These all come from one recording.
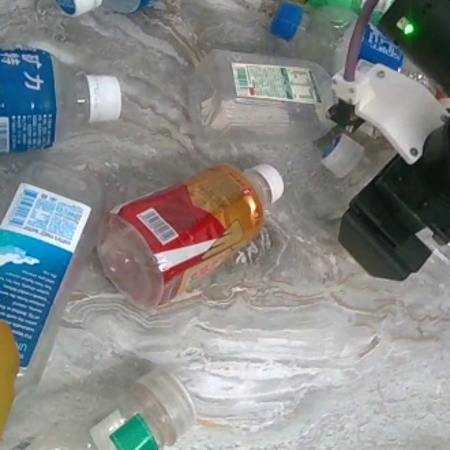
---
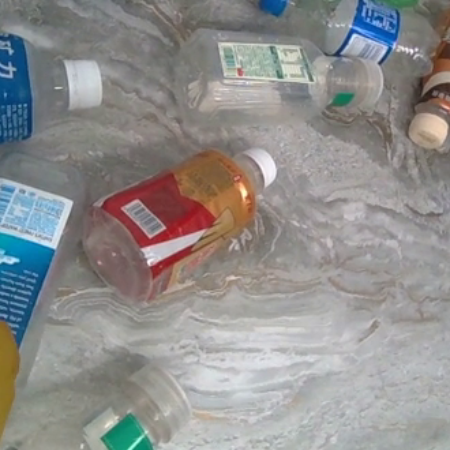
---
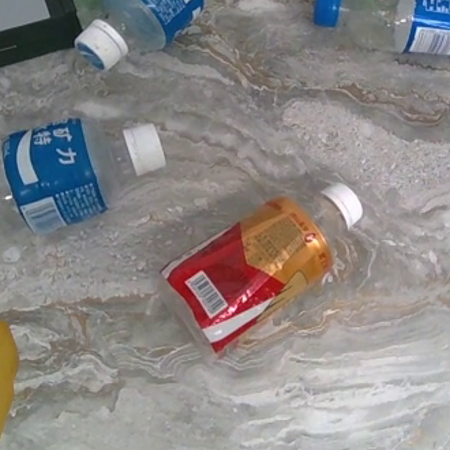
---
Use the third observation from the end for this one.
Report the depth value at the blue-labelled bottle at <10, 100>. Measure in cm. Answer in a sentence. The camera is separated from the blue-labelled bottle at <10, 100> by 29.9 cm.
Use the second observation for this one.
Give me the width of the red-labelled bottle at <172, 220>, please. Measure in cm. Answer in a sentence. The red-labelled bottle at <172, 220> measures 5.7 cm across.
